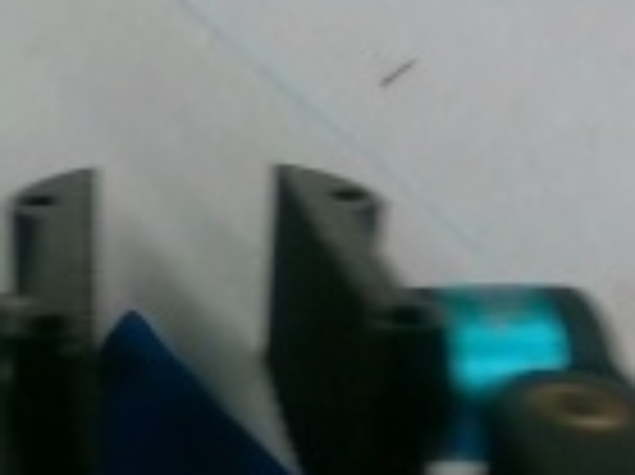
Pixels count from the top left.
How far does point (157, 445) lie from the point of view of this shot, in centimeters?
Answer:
9 cm
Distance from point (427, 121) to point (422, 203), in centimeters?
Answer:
1 cm
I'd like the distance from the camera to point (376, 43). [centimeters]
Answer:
13 cm
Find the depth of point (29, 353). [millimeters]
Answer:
71 mm
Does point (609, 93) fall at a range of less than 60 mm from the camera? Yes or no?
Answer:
no
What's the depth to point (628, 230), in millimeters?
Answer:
127 mm
